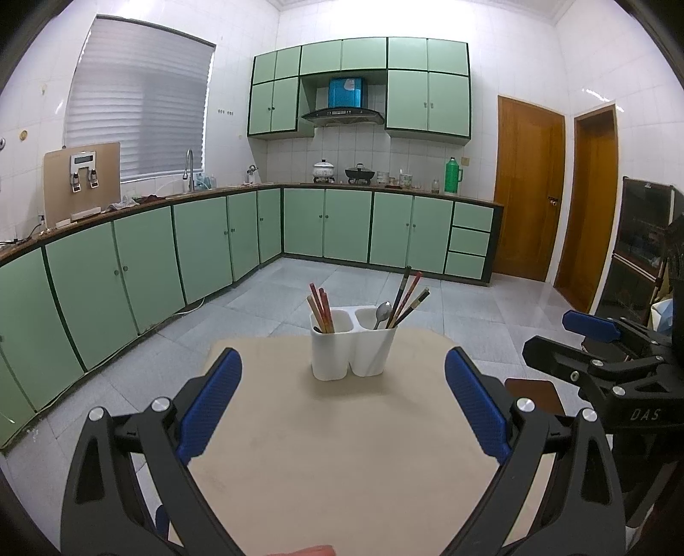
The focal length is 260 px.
Estimate the camera's range to the brown stool seat @ (536,393). Tell me briefly. The brown stool seat @ (536,393) sits about 2.3 ft away.
Estimate the camera's range to the metal spoon @ (382,313). Tell me briefly. The metal spoon @ (382,313) sits about 1.6 ft away.
Estimate the camera's range to the beige table @ (342,448). Tell me briefly. The beige table @ (342,448) sits about 1.1 ft away.
Estimate the camera's range to point (252,86). Tell me briefly. Point (252,86) sits about 7.4 ft away.
Estimate the camera's range to the white two-compartment utensil holder @ (352,345). Tell me briefly. The white two-compartment utensil holder @ (352,345) sits about 1.5 ft away.
Estimate the camera's range to the grey tiled kitchen floor @ (448,308). Tell me briefly. The grey tiled kitchen floor @ (448,308) sits about 6.0 ft away.
Can you tell if point (458,232) is closer to the camera than point (135,190)? no
How far off is point (420,434) from whoever took this picture? Tell me briefly. Maybe 1.2 ft.
